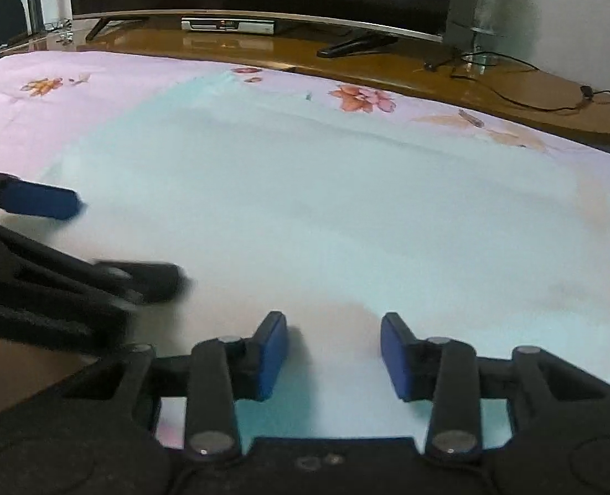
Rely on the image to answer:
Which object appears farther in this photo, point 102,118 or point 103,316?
point 102,118

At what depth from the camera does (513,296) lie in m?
0.18

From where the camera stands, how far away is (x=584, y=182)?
0.26 meters

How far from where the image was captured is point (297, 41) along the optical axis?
83.0cm

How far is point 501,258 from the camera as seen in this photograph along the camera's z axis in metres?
0.20

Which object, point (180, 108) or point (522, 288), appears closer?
point (522, 288)

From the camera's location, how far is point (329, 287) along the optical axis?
186 mm

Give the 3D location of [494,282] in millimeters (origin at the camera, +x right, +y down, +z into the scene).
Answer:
(92, 18, 188)

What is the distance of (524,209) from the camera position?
9.16 inches

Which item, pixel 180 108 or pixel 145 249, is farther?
pixel 180 108

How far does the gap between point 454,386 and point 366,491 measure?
34 millimetres

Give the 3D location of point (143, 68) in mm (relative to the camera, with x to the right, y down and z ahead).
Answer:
(-200, -212, 441)

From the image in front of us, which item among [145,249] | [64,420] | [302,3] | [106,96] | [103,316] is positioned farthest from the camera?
[302,3]

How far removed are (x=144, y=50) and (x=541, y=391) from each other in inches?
39.67

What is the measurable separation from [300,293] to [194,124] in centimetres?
19.1

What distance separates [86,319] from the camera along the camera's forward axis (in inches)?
4.56

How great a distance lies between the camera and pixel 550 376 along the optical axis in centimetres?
7.8

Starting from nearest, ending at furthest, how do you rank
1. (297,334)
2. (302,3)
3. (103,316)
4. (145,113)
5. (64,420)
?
1. (64,420)
2. (103,316)
3. (297,334)
4. (145,113)
5. (302,3)

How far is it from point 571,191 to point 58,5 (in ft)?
6.68

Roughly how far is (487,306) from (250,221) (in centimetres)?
12.8

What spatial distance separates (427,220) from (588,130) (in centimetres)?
58.2

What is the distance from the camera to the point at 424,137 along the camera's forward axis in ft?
1.01

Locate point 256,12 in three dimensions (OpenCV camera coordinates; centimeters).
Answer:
(-12.1, -53.3, 83.3)
